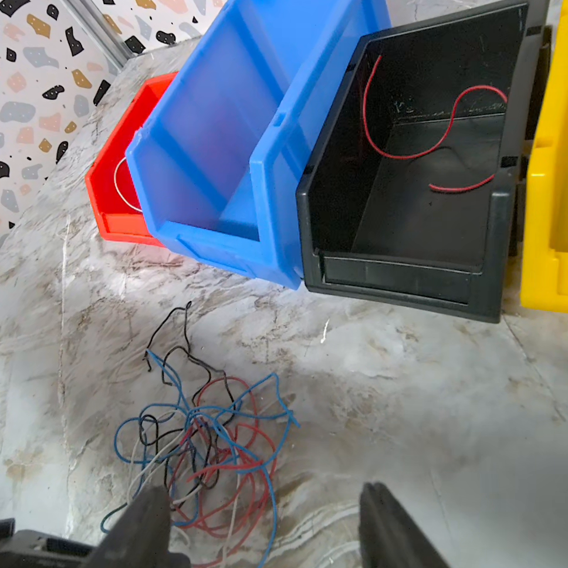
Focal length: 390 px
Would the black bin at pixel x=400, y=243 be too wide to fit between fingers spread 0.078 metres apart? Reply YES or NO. YES
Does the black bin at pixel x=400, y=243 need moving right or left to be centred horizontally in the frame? Left
